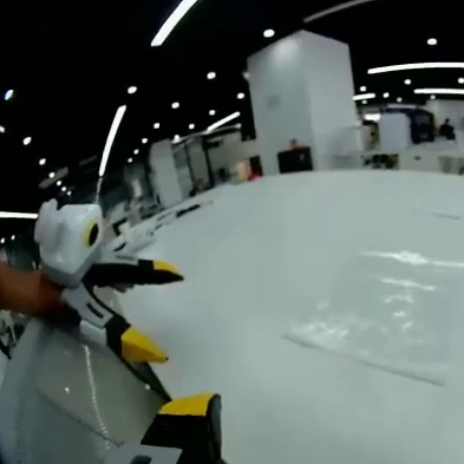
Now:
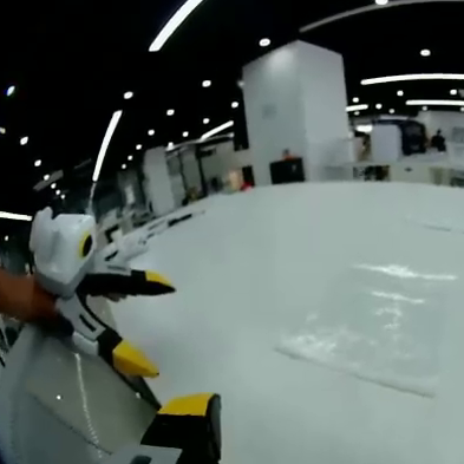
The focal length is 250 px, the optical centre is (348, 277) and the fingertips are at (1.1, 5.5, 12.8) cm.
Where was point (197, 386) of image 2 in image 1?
[204, 377]
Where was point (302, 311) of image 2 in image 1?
[312, 299]
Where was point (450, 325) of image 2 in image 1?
[461, 312]
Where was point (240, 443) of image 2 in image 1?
[245, 433]
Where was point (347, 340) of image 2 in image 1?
[357, 327]
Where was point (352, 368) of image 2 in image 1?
[361, 356]
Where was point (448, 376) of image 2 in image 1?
[457, 364]
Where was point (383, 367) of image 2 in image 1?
[393, 354]
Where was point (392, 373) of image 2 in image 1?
[402, 360]
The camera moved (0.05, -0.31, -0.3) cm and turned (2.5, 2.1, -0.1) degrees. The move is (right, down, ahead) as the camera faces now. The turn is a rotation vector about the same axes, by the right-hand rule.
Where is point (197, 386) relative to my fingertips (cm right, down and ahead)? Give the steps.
Match in image 1: (204, 377)
Lens distortion: too large to triangulate
Depth by eye ~ 20.8 cm
Right of the camera ~ -15.7 cm
Down from the camera ~ 11.4 cm
Offset = (right, down, depth) - fingertips = (-15.7, 11.4, 20.8) - (1.1, 5.5, 12.8) = (-16.8, 5.9, 8.0) cm
Would the fingertips close on that exact spot? no
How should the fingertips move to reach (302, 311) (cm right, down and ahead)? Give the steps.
Match in image 1: (312, 299)
Lens distortion: small
With the camera's turn undone = (312, 299) rotated by (-2.5, -2.1, 0.1) degrees = (302, 310)
Parallax in y = 310 - 311 = -1 px, too small to triangulate
Depth by eye ~ 31.5 cm
Right of the camera = (x - centre x) * depth / focal length = (302 - 348) * 31.5 / 250 = -5.8 cm
Down from the camera = (y - centre y) * depth / focal length = (311 - 277) * 31.5 / 250 = 4.3 cm
Offset = (right, down, depth) - fingertips = (-5.8, 4.3, 31.5) - (1.1, 5.5, 12.8) = (-6.9, -1.2, 18.7) cm
Would the fingertips close on that exact spot? no
